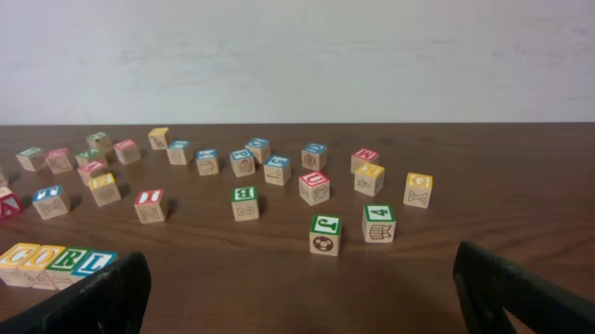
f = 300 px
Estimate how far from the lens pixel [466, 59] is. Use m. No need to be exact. 0.54 meters
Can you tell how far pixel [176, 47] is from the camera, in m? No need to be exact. 0.58 meters
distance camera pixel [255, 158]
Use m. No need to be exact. 0.49 meters
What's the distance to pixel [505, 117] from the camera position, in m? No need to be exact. 0.58 meters
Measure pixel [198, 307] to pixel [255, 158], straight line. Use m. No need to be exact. 0.26 meters
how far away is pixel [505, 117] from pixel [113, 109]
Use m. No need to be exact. 0.81 meters
